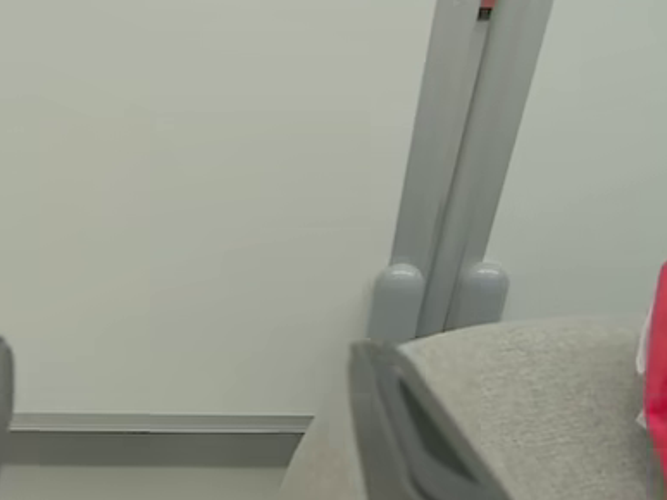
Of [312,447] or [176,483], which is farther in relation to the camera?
[176,483]

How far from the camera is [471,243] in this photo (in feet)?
2.406

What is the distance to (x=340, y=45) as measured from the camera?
0.647m

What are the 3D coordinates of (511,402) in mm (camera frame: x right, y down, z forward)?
(75, 66, 379)

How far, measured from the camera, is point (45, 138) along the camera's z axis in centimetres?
62.8

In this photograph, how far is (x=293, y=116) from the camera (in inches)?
26.04

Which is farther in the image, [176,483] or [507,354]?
[176,483]

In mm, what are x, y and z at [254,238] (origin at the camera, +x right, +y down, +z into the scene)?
(-65, -10, 696)

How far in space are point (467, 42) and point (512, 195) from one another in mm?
130

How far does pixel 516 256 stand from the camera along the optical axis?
29.51 inches

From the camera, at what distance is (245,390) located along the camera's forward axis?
2.489 ft

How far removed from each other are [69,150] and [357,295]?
270 mm

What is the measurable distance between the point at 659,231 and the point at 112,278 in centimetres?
45.2

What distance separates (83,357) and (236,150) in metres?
0.227

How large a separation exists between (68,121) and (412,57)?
25.9cm

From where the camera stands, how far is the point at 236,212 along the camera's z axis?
68.4cm

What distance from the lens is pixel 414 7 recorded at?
647mm

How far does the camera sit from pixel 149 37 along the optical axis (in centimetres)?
61.4

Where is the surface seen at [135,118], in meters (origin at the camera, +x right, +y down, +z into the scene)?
(-0.149, -0.101, 0.636)

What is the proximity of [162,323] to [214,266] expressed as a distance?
0.228 ft
